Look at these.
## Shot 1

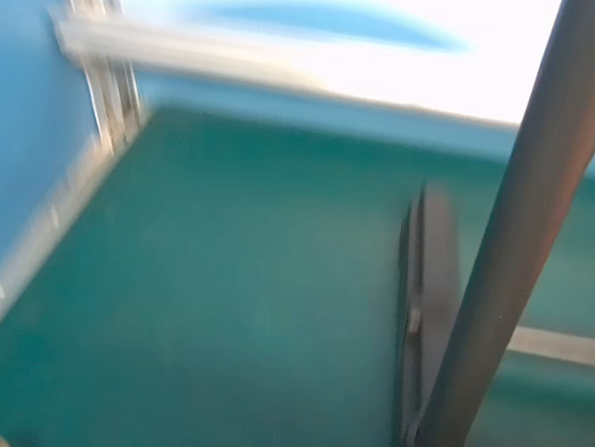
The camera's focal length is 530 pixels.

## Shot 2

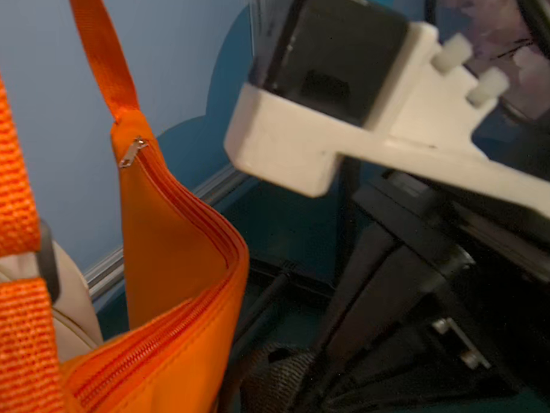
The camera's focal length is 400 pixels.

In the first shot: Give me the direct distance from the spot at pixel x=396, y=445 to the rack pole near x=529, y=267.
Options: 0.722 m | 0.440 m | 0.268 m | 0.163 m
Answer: 0.163 m
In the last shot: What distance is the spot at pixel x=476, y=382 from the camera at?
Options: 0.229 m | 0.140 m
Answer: 0.140 m
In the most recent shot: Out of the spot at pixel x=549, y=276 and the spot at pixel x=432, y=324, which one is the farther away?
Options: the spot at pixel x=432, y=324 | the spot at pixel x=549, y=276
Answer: the spot at pixel x=432, y=324
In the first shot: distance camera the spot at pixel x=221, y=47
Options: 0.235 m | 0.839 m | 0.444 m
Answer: 0.444 m
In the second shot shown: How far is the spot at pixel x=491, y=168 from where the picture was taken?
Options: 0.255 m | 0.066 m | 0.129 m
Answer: 0.129 m
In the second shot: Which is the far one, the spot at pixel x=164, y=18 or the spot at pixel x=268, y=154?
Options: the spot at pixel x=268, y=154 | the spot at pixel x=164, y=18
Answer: the spot at pixel x=164, y=18
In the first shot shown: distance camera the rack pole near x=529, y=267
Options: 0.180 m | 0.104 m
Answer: 0.180 m
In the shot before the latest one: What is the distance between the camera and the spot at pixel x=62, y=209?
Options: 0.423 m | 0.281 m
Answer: 0.423 m
